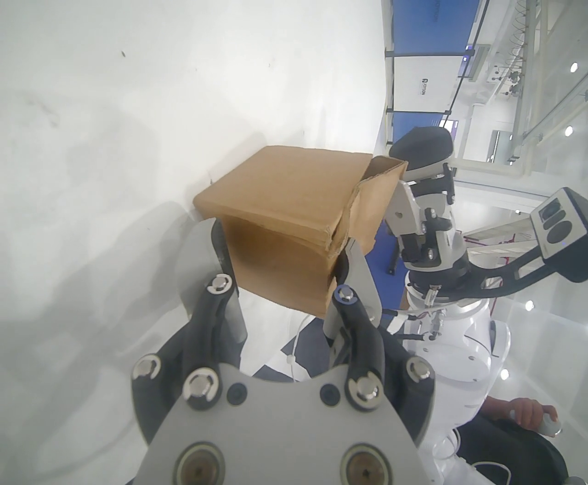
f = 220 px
The distance from the camera to the point at (423, 10) is 228.1 cm.
In camera coordinates, the point at (203, 205) has a depth of 12.0 cm.
As the crow flies, the point at (249, 313) to the point at (314, 475) is 17.7 cm.
The point at (116, 337) sits 10.1 cm from the camera.
From the viewpoint, the point at (249, 313) is farther than the point at (314, 475) by approximately 17.1 cm.
Between the point at (489, 382) and the point at (378, 59), the greater distance from the camera belongs to the point at (378, 59).
